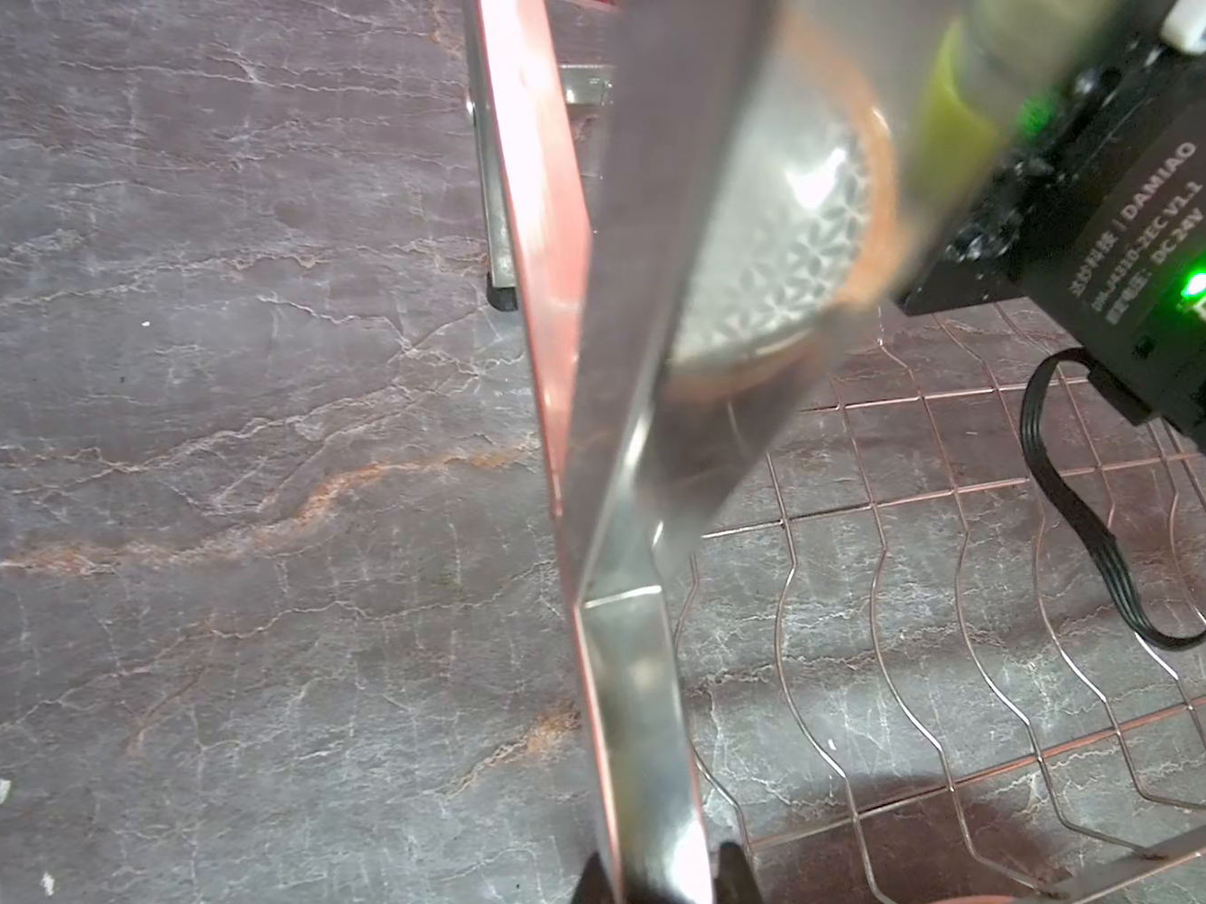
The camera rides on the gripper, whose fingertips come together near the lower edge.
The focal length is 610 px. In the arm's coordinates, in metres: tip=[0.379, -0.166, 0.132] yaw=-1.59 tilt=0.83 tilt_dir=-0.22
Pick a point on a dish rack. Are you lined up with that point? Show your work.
Dish rack: at (908, 694)
Spot straight below the gripper: (578, 823)
Offset right in the image ≈ 0.131 m
Offset up in the image ≈ 0.043 m
Image right, in the arm's axes = (cos(yaw), sin(yaw)) = (cos(-1.59), sin(-1.59)) = (-0.019, -1.000)
Image up, in the arm's axes = (-sin(yaw), cos(yaw)) = (1.000, -0.019)
Move = offset right · image right + offset up · image up = 0.131 · (-0.019, -1.000) + 0.043 · (1.000, -0.019) = (0.041, -0.132) m
Target = tip + move = (0.379, -0.166) + (0.041, -0.132) = (0.420, -0.298) m
Length of the move = √(0.041² + (-0.132)²) = 0.138 m
Lined up (within 0.02 m)? 0.138 ≥ 0.02, so no
